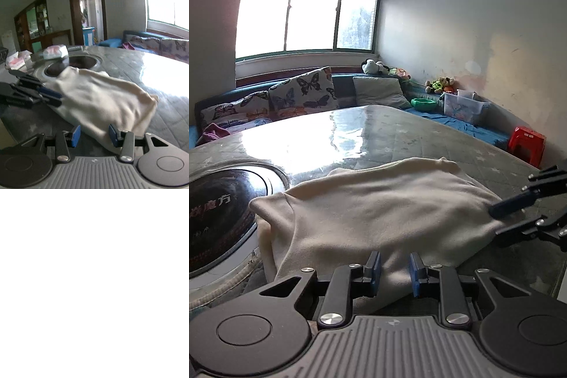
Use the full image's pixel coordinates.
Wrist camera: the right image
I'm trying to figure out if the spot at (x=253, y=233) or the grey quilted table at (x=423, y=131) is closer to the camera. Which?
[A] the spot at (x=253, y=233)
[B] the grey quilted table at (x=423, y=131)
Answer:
[A] the spot at (x=253, y=233)
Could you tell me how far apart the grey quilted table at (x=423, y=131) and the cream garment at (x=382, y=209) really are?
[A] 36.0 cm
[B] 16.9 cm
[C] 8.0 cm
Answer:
[A] 36.0 cm
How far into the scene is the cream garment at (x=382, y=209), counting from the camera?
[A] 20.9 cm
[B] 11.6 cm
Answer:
[A] 20.9 cm
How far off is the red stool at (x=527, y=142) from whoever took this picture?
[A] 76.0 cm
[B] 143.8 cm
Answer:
[B] 143.8 cm
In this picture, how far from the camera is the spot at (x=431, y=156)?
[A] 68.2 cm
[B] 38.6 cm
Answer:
[B] 38.6 cm
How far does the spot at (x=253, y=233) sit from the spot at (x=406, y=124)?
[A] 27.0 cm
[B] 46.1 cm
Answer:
[B] 46.1 cm
